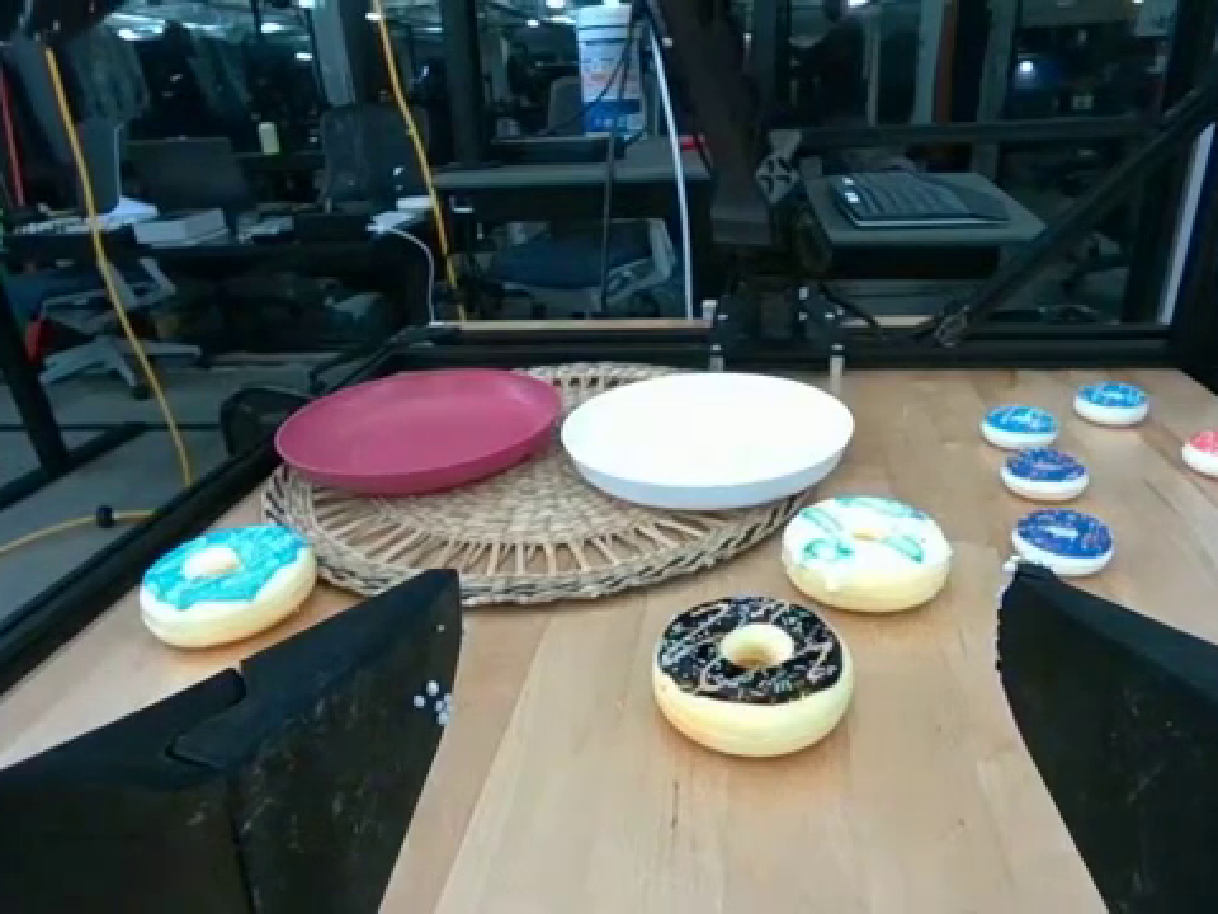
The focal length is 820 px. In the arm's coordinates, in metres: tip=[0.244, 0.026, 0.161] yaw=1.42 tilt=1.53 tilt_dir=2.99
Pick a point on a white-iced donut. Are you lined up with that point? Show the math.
White-iced donut: pixel (871, 552)
Where the gripper would land, going straight down: below the image
Offset right in the image ≈ 0.089 m
Offset up in the image ≈ 0.261 m
Image right, in the arm's axes = (cos(yaw), sin(yaw)) = (cos(1.42), sin(1.42)) = (0.150, 0.989)
Image up, in the arm's axes = (-sin(yaw), cos(yaw)) = (-0.989, 0.150)
Move = offset right · image right + offset up · image up = 0.089 · (0.150, 0.989) + 0.261 · (-0.989, 0.150) = (-0.245, 0.127) m
Goal = tip + move = (0.244, 0.026) + (-0.245, 0.127) = (-0.001, 0.153) m
Length of the move = √((-0.245)² + 0.127²) = 0.276 m
Lined up (within 0.02 m)? 0.276 ≥ 0.02, so no
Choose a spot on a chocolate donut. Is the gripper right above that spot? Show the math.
Chocolate donut: pixel (747, 671)
Where the gripper would land, going straight down: below the image
Offset right in the image ≈ 0.021 m
Offset up in the image ≈ 0.177 m
Image right, in the arm's axes = (cos(yaw), sin(yaw)) = (cos(1.42), sin(1.42)) = (0.150, 0.989)
Image up, in the arm's axes = (-sin(yaw), cos(yaw)) = (-0.989, 0.150)
Move = offset right · image right + offset up · image up = 0.021 · (0.150, 0.989) + 0.177 · (-0.989, 0.150) = (-0.172, 0.047) m
Goal = tip + move = (0.244, 0.026) + (-0.172, 0.047) = (0.072, 0.073) m
Length of the move = √((-0.172)² + 0.047²) = 0.178 m
Lined up (within 0.02 m)? 0.178 ≥ 0.02, so no
